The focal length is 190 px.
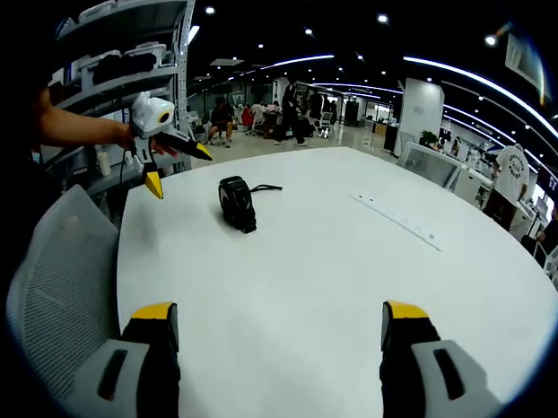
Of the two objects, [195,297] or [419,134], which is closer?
[195,297]

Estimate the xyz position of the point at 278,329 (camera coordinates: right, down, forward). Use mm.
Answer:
(-1, 146, 197)

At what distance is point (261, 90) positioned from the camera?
542.9cm

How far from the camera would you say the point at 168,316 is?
3.13 inches

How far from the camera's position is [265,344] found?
0.178 meters

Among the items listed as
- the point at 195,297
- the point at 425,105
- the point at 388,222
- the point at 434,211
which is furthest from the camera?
the point at 425,105

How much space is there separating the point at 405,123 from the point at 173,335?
5.615 m

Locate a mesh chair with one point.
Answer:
(58, 263)

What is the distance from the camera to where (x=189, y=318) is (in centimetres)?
19.6

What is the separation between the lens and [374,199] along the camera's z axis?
0.496 metres

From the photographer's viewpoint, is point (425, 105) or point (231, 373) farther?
point (425, 105)

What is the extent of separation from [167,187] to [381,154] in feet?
14.772

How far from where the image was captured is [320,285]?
256 millimetres

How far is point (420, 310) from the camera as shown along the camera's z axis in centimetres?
7.9

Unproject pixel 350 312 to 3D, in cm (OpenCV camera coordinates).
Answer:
(9.6, 13.9, 21.5)

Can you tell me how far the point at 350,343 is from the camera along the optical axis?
0.580ft

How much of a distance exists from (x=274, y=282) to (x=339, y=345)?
12.9 centimetres

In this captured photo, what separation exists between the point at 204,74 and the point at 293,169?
21.317 feet
